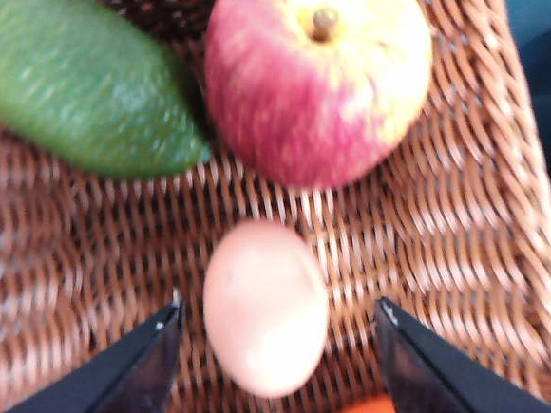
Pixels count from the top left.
Distance of point (349, 225) from camera < 300 mm? Return a boolean.
True
Point (143, 232) vs point (313, 158), which is nearer the lens?
Point (313, 158)
Work out how far point (337, 318) is from the camera's viewpoint. [millimeters]
182 mm
How much distance separates the camera from point (339, 340)? [millimeters]
181 mm
